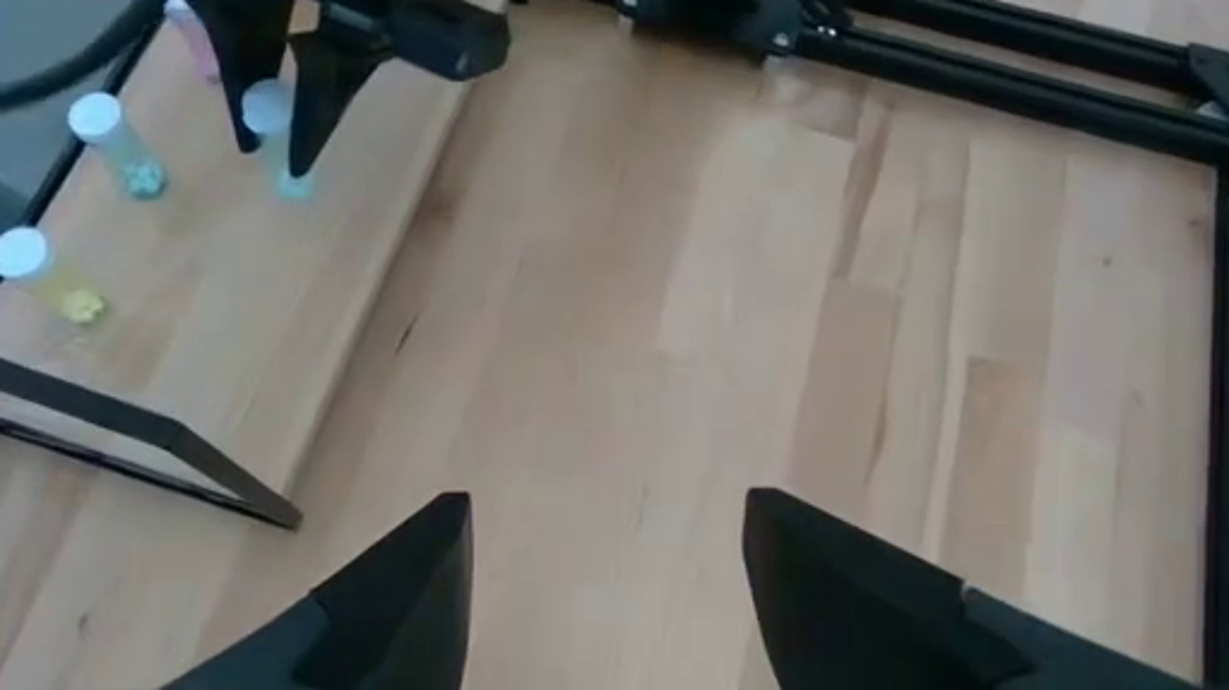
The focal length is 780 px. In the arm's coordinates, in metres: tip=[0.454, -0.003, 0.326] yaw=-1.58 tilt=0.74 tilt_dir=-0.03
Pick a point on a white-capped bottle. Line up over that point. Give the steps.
White-capped bottle: at (270, 99)
Where the gripper would land: (554, 663)
Error right in the image ≈ -0.133 m
Error up in the image ≈ 0.232 m
Image right, in the arm's axes = (cos(yaw), sin(yaw)) = (cos(-1.58), sin(-1.58)) = (-0.009, -1.000)
Image up, in the arm's axes = (-sin(yaw), cos(yaw)) = (1.000, -0.009)
Move = error right × image right + error up × image up = -0.133 × (-0.009, -1.000) + 0.232 × (1.000, -0.009) = (0.233, 0.131) m
Goal = tip + move = (0.454, -0.003) + (0.233, 0.131) = (0.687, 0.128) m
Distance to move = √(0.233² + 0.131²) = 0.267 m
Lined up before moving (within 0.02 m)? 0.267 ≥ 0.02, so no
